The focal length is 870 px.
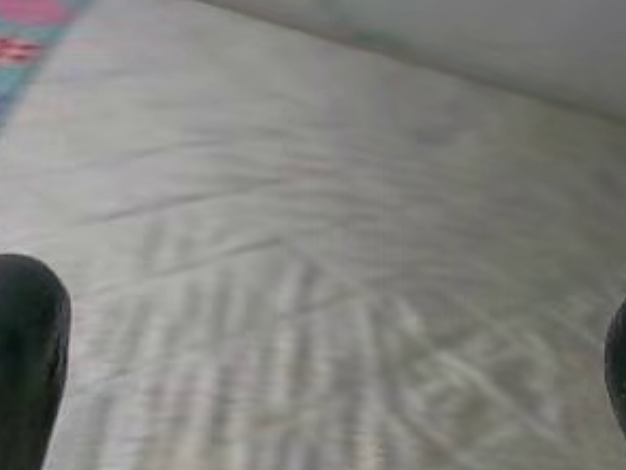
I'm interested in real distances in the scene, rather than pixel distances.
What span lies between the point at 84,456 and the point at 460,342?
385mm

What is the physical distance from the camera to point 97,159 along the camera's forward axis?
0.896 metres

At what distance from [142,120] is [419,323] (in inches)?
15.74

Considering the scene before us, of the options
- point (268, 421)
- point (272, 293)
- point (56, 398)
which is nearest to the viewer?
point (56, 398)

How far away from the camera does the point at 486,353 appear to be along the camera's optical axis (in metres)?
0.819

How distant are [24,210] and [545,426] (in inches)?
19.75

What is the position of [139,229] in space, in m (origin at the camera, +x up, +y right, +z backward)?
(0.004, -0.163, -0.815)

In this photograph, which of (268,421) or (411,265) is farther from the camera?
(411,265)

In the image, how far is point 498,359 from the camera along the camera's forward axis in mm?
819

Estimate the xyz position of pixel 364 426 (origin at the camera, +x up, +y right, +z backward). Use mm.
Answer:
(-152, 40, -685)

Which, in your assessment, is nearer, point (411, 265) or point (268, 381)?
point (268, 381)

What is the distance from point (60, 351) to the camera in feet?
0.332

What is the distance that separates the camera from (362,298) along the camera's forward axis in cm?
83.4

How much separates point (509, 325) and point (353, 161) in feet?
1.010

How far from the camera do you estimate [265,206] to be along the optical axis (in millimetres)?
920

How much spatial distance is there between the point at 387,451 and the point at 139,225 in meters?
0.321

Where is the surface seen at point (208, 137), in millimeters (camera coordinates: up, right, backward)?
(111, -121, -1006)

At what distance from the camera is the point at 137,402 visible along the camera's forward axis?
0.634 m

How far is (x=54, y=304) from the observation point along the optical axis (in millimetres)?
96

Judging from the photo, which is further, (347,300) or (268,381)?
(347,300)

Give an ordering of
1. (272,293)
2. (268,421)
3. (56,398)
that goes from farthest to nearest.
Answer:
1. (272,293)
2. (268,421)
3. (56,398)

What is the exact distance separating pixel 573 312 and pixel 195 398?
0.463 meters

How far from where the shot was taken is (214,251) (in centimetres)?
82.4
